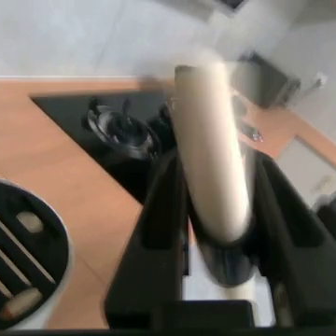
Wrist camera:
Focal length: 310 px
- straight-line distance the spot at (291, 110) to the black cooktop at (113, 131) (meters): 1.87
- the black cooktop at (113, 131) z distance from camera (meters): 0.83
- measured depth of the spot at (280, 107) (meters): 2.21
